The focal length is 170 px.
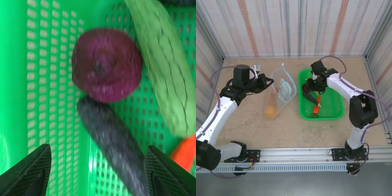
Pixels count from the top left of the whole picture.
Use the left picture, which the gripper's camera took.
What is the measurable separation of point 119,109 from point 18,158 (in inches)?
4.16

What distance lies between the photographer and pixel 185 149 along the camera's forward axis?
15.5cm

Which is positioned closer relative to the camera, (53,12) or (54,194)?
(53,12)

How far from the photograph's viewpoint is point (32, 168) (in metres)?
0.073

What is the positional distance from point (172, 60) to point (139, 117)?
7.0 cm

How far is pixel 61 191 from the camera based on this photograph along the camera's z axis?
0.175 meters

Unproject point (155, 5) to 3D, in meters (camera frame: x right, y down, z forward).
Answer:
(0.046, -0.074, 0.133)

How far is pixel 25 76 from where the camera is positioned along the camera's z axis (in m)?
0.119

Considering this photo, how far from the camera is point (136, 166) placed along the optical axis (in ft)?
0.477

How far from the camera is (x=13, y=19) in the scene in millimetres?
107

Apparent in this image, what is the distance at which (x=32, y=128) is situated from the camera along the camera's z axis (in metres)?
0.130

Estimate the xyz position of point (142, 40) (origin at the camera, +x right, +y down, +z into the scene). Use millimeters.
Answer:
(37, -48, 140)

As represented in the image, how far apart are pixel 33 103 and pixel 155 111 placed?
116mm

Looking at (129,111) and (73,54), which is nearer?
(73,54)

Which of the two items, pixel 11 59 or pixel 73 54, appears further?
pixel 73 54

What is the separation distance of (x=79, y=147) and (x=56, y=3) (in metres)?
0.145

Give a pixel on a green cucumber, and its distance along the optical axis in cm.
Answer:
(166, 71), 13.5 cm

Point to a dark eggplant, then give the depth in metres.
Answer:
(113, 145), 0.152 metres

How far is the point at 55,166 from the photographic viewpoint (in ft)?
0.532

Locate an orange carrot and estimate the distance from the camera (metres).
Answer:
(186,151), 0.155 metres
